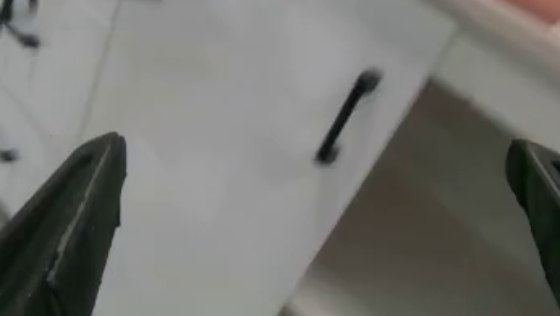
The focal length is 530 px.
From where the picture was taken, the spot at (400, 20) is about 44.8 centimeters away.
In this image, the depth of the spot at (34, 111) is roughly 81.0 centimeters.
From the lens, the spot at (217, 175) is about 59.9 centimeters away.
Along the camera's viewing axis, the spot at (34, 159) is 83.0 centimeters out.
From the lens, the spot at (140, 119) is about 66.7 centimeters away.
